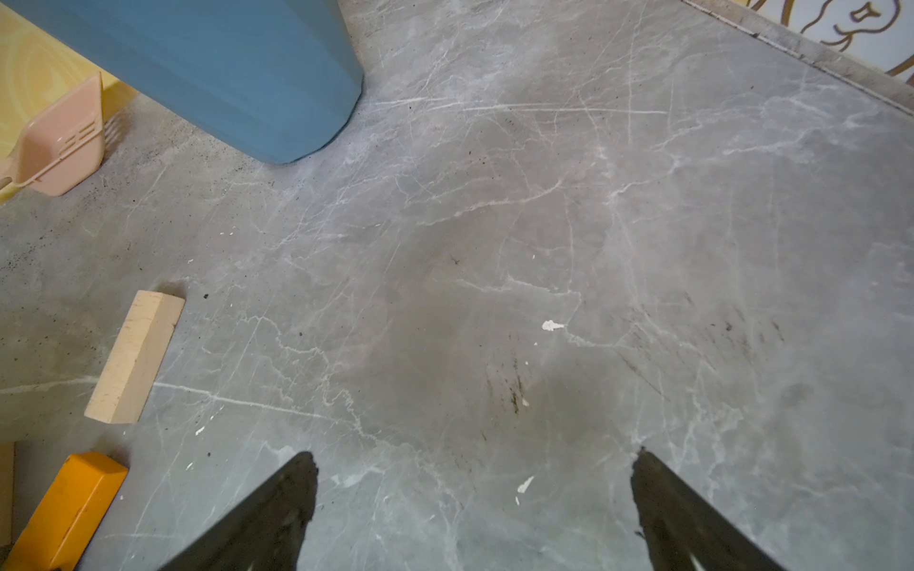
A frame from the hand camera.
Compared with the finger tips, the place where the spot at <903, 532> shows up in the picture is lower.
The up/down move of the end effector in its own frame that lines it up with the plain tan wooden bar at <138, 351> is 34 millimetres down.
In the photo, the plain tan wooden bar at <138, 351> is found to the left of the gripper.
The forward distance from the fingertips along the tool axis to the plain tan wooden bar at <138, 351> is 97 millimetres.
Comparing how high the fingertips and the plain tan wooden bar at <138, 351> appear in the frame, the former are lower.
